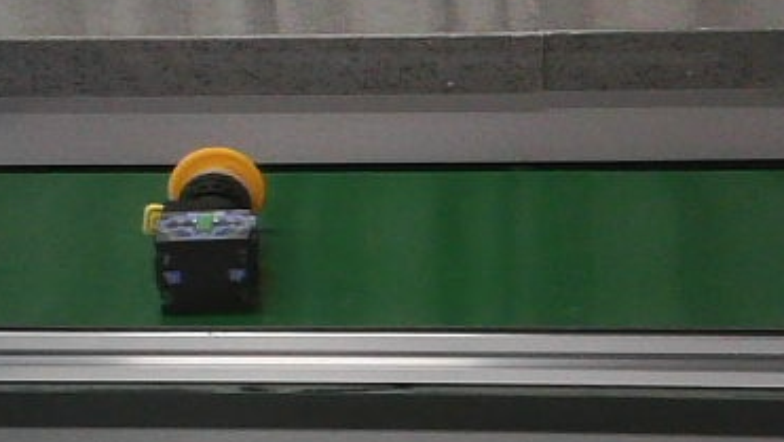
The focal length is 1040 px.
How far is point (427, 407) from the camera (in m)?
0.433
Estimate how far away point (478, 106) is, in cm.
67.9
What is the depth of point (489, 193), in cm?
46.1
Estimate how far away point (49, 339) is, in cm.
36.6
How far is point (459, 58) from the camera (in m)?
0.646
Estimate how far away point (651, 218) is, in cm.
43.2
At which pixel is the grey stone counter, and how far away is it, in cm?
(465, 41), 64.3 cm
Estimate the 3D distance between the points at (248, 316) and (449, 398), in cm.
11.2
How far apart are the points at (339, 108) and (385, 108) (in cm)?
3.1
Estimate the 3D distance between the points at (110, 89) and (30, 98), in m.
0.058
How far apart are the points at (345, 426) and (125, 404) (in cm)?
9.4
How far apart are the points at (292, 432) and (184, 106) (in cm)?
33.1
